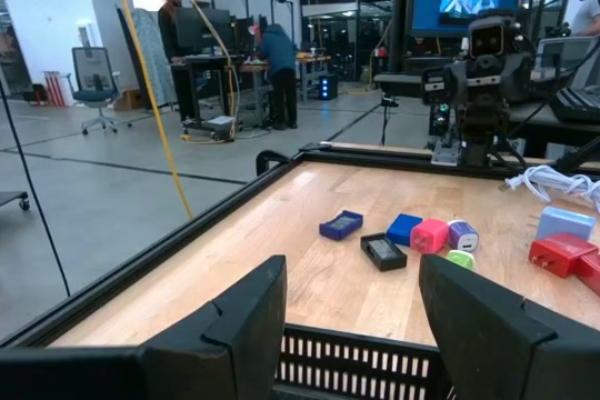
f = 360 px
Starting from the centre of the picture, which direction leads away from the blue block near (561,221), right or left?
left

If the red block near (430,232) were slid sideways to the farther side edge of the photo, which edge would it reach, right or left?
left

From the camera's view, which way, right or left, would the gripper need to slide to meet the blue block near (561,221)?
right

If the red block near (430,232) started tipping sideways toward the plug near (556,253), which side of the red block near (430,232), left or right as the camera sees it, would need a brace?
right

